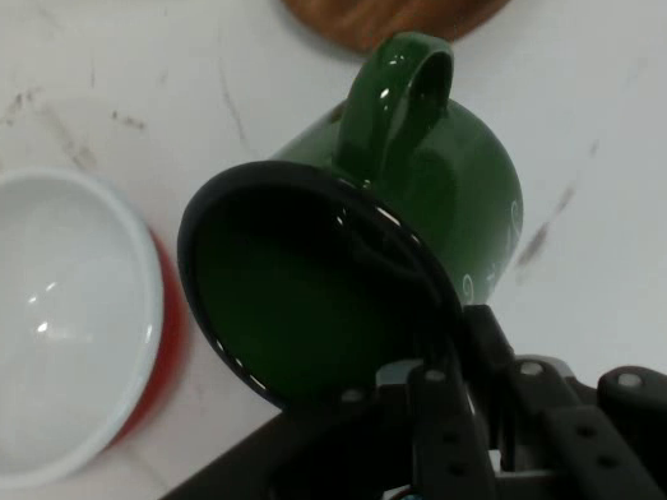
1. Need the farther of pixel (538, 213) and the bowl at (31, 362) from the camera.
The bowl at (31, 362)
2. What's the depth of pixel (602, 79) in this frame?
Around 34.7 cm
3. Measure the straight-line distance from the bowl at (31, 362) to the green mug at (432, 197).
Around 27.9 cm
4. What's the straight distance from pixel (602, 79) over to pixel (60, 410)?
Around 30.2 cm
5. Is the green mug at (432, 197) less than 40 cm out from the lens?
Yes
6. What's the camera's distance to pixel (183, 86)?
Around 42.4 cm
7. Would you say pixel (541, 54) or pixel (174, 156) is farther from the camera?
Pixel (174, 156)
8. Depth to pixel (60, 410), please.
Around 38.7 cm
